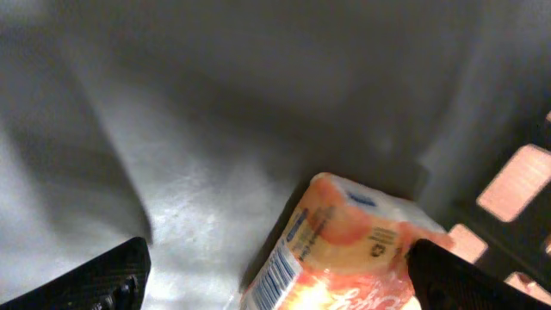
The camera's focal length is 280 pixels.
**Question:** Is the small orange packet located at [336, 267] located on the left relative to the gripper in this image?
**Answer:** no

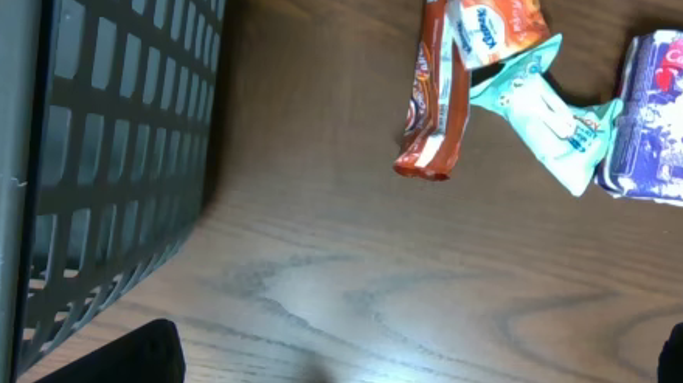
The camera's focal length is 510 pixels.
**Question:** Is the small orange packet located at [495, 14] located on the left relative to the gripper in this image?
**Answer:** no

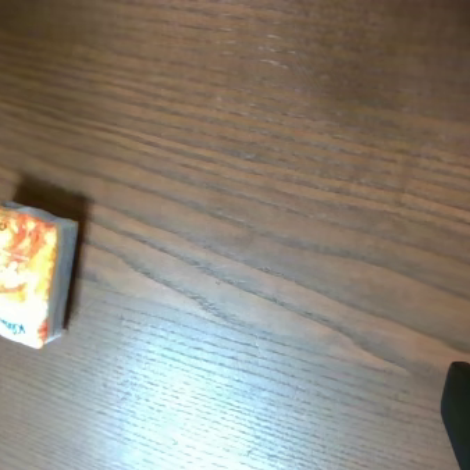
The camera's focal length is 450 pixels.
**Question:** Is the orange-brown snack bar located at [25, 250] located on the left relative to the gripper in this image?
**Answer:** yes

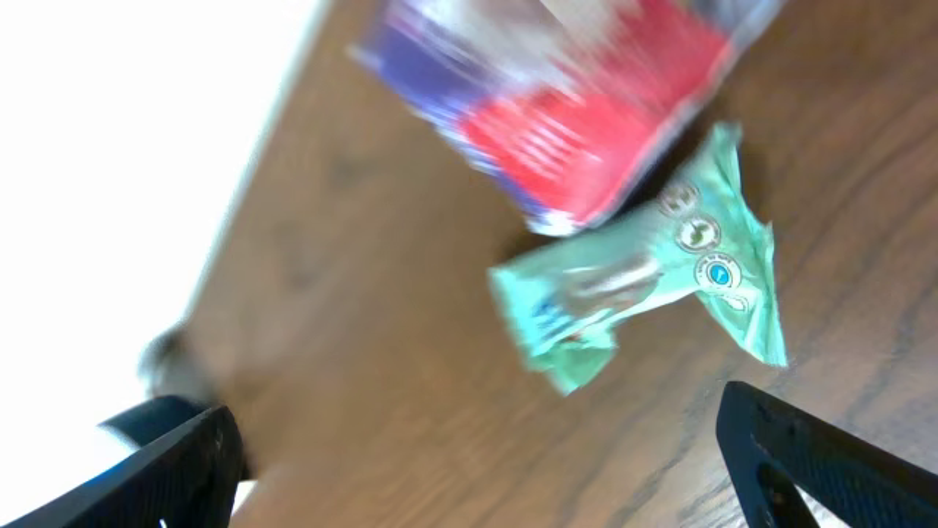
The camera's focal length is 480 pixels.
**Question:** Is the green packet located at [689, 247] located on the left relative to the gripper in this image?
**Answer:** no

